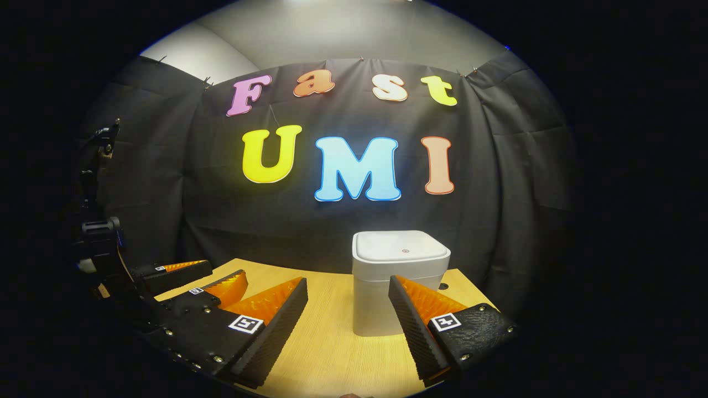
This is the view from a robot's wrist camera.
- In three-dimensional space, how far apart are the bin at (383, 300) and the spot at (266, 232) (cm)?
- ~61.8 cm.
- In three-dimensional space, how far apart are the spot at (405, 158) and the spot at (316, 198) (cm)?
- ~41.9 cm.
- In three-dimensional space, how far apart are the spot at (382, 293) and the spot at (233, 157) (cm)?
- ~86.9 cm.
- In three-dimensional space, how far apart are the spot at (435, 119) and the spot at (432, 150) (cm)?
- ~20.3 cm.
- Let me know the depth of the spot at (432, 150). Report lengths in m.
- ~0.708 m.
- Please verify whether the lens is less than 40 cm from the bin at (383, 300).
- Yes.
